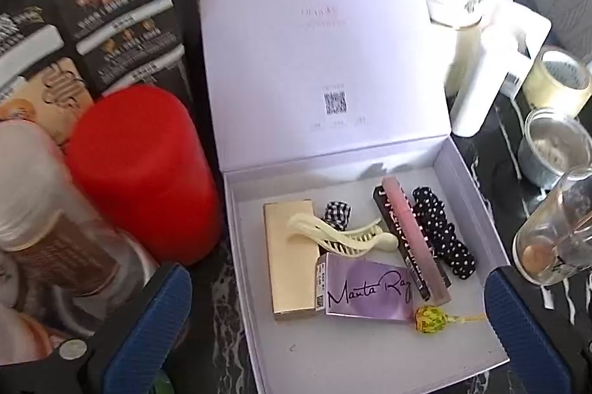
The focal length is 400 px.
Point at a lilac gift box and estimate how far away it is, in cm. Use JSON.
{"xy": [323, 79], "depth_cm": 35.6}
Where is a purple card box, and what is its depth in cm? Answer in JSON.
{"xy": [362, 288], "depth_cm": 30.5}
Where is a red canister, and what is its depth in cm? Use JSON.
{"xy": [134, 152], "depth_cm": 24.0}
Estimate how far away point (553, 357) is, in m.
0.068
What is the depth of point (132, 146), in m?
0.242
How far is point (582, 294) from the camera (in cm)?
34.7
